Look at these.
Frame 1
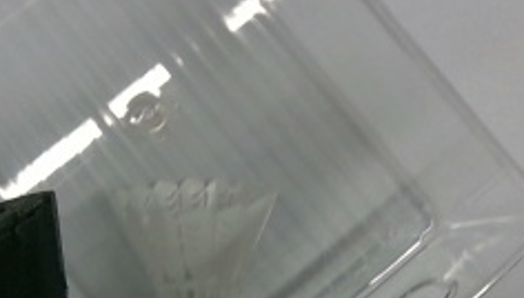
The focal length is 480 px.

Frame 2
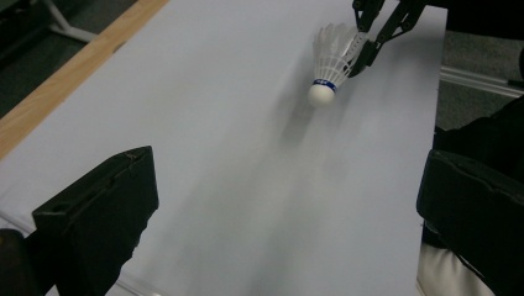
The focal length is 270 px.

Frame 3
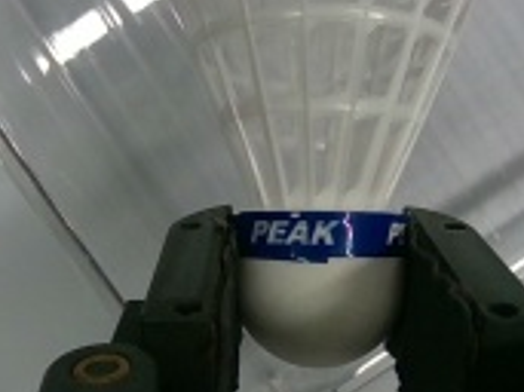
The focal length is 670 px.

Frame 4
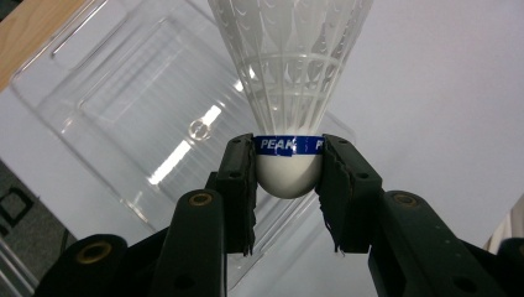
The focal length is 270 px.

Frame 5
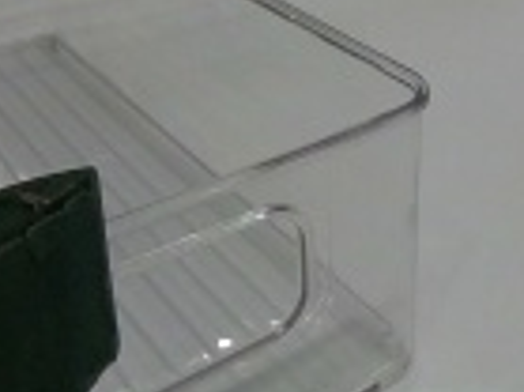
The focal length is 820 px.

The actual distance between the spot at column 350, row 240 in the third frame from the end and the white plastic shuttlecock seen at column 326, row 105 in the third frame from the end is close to 0.019 meters.
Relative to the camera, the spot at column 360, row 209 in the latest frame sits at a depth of 0.160 meters.
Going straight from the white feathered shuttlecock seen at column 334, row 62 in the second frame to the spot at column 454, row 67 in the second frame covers 1.346 meters.
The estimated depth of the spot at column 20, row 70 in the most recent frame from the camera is 0.358 meters.
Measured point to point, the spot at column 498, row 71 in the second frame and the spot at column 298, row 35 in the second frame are 1.339 meters apart.
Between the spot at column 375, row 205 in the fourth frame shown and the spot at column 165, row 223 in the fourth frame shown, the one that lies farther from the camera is the spot at column 165, row 223 in the fourth frame shown.
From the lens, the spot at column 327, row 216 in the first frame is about 0.222 meters away.
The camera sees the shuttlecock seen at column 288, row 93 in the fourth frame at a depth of 0.086 meters.
